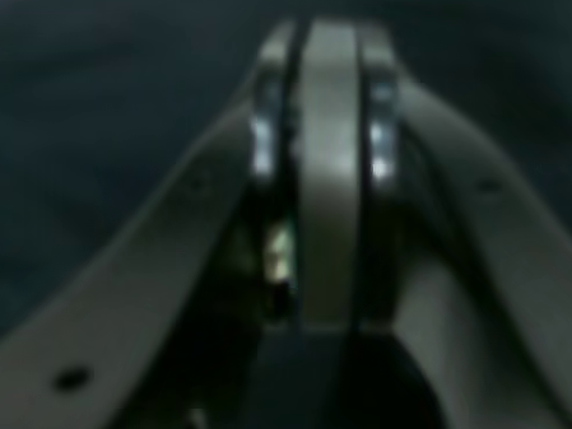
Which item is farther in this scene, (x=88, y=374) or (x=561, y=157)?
(x=561, y=157)

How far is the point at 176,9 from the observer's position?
19.7 centimetres

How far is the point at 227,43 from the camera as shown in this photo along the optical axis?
0.645 ft

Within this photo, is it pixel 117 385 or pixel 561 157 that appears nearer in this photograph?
pixel 117 385

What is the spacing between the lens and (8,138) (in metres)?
0.212

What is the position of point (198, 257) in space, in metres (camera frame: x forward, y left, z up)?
(0.076, 0.009, -0.004)

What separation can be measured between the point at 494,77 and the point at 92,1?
116mm

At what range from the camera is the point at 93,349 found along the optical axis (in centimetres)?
6.5

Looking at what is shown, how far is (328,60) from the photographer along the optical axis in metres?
0.101

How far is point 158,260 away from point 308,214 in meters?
0.025

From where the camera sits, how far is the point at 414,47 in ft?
0.606

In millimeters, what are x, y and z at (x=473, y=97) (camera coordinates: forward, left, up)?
(183, -51, 32)

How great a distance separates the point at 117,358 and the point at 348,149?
4.3cm

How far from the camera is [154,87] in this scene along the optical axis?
0.664ft

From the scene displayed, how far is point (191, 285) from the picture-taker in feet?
0.236

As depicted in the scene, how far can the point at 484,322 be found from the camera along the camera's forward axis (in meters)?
0.072

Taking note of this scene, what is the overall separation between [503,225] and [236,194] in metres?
0.032

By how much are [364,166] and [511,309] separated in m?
0.035

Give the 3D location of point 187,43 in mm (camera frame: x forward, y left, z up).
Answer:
(198, 28, 49)
